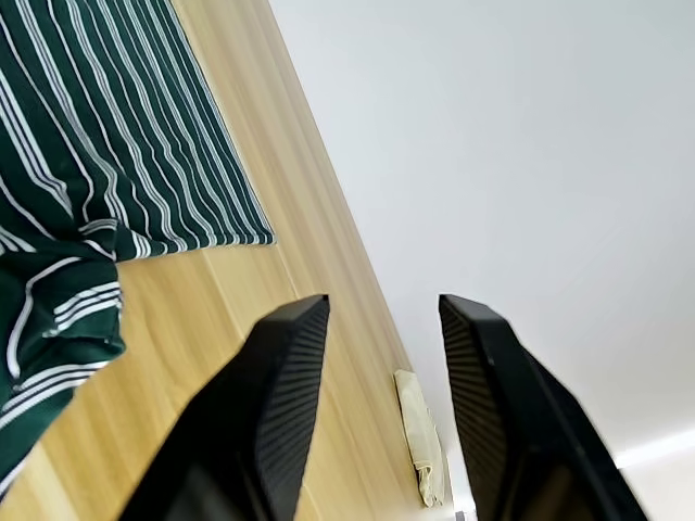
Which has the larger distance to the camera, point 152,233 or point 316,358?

point 152,233

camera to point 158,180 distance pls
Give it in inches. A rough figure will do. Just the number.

9

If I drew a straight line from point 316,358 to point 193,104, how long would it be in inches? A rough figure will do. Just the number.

13

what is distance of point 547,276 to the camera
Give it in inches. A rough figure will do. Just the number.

25

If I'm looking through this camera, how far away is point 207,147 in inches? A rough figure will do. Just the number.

12

